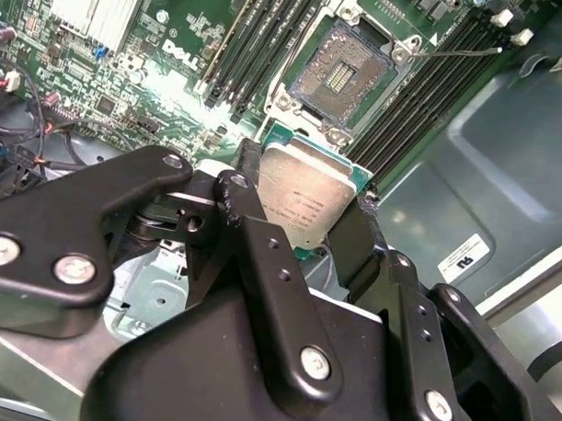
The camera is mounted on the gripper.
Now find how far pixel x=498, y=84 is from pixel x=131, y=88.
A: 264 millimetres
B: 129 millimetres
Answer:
A: 264 millimetres
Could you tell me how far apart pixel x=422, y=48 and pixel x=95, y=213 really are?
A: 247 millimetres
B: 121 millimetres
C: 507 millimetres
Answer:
A: 247 millimetres
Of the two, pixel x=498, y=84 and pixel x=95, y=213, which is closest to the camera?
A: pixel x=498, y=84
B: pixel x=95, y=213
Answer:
B: pixel x=95, y=213
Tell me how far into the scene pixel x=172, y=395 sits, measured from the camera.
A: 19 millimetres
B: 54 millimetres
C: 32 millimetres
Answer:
B: 54 millimetres
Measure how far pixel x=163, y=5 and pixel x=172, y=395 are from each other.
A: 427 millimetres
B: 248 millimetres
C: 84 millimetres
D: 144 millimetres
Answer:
B: 248 millimetres
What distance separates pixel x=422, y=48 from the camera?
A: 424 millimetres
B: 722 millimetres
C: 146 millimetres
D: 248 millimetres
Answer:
D: 248 millimetres
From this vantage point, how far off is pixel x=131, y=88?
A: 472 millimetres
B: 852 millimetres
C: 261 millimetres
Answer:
C: 261 millimetres
